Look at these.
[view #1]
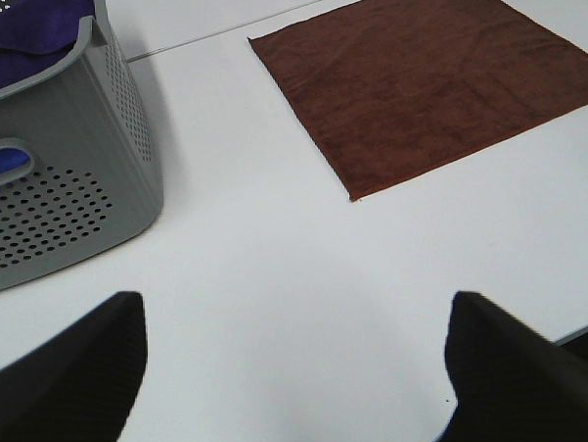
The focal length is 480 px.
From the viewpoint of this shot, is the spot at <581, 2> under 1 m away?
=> yes
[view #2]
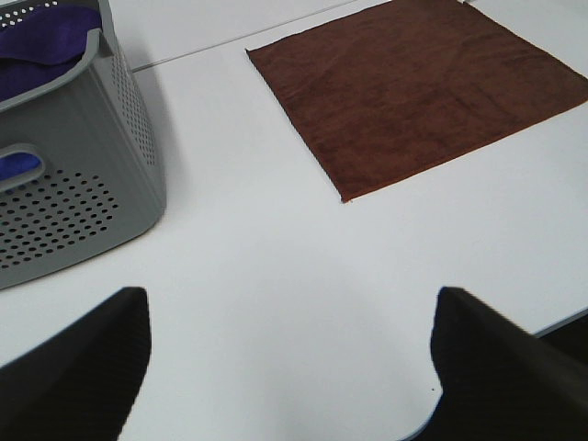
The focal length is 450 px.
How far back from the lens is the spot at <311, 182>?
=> The spot at <311, 182> appears at a camera distance of 0.492 m.
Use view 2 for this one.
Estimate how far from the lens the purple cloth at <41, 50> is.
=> The purple cloth at <41, 50> sits 0.506 m from the camera.
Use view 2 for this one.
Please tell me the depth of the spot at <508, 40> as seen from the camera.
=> The z-distance from the camera to the spot at <508, 40> is 0.608 m.
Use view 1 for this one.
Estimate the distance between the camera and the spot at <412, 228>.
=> The camera is separated from the spot at <412, 228> by 0.439 m.
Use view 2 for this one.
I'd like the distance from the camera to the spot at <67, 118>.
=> From where the picture was taken, the spot at <67, 118> is about 0.343 m away.
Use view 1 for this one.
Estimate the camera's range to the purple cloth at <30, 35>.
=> From the lens, the purple cloth at <30, 35> is about 0.501 m away.
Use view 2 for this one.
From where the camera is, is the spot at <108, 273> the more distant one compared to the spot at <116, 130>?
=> yes
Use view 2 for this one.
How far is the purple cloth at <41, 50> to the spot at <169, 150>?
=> The vector from the purple cloth at <41, 50> to the spot at <169, 150> has a length of 0.171 m.
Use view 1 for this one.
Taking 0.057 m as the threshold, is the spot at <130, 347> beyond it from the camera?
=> yes
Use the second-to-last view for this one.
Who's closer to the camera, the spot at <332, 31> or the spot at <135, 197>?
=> Weighing the spot at <332, 31> against the spot at <135, 197> for camera distance, the nearer is the spot at <135, 197>.
